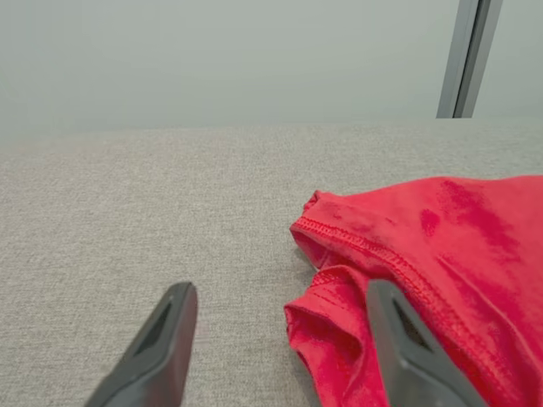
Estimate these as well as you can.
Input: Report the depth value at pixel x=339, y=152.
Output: 36.1 centimeters
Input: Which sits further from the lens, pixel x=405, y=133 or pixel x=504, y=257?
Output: Pixel x=405, y=133
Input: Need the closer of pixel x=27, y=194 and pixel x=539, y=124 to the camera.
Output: Pixel x=27, y=194
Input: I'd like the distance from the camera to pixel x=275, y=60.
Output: 68.0 centimeters
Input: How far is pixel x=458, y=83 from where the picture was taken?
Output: 70.8 centimeters
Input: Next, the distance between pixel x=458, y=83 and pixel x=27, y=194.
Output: 64.3 centimeters
